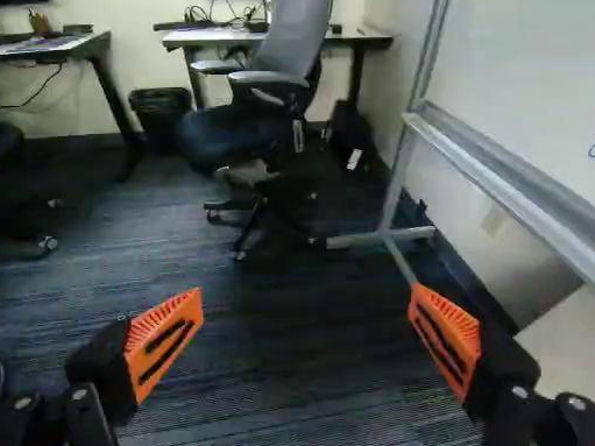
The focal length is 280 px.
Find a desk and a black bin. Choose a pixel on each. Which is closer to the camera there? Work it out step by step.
Desk: at (354, 40), depth ≈ 151.2 cm
Black bin: at (160, 113), depth ≈ 183.7 cm
Compare the depths: 151.2 < 183.7
Closer: desk
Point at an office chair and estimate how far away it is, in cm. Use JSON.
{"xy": [249, 113], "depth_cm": 118.8}
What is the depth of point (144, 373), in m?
0.13
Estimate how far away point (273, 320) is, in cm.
106.0
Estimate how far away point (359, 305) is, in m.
1.11
